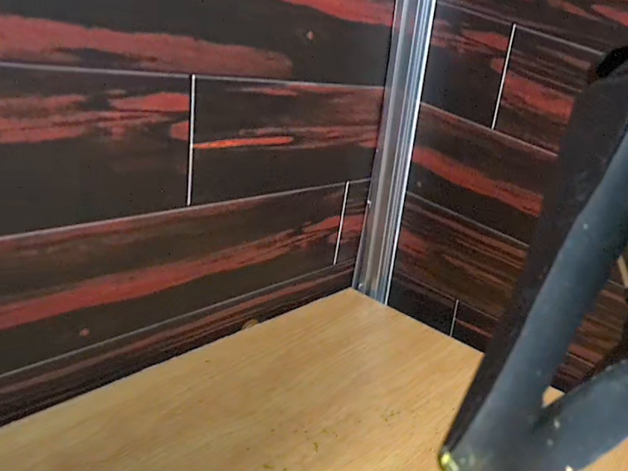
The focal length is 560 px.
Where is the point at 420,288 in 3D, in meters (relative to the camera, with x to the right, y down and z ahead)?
(0.147, 0.069, 0.799)

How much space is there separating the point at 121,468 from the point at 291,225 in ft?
1.011

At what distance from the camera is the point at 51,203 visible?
20.29 inches

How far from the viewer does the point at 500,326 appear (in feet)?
0.326

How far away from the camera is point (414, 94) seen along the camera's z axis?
74.5 centimetres

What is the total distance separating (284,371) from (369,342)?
11.9 cm

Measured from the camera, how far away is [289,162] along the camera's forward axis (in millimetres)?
677

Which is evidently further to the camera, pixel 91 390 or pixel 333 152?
pixel 333 152

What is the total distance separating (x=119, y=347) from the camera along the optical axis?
1.970 feet

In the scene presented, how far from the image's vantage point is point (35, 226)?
512mm

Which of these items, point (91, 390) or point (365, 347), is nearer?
point (91, 390)

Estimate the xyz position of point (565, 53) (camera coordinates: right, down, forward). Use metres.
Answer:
(0.273, -0.195, 0.606)

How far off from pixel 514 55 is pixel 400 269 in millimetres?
313

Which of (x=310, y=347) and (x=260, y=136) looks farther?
(x=310, y=347)

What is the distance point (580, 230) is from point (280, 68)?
0.555 metres

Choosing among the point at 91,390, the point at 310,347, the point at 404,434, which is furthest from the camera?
the point at 310,347

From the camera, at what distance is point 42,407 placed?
566mm

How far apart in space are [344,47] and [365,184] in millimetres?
171

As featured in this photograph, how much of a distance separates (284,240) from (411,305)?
0.213 meters

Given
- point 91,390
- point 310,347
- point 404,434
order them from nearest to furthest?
point 404,434
point 91,390
point 310,347

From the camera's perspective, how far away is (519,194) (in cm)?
66.9

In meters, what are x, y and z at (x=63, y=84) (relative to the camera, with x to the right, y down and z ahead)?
(-0.157, -0.091, 0.495)

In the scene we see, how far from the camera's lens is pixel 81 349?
574 millimetres
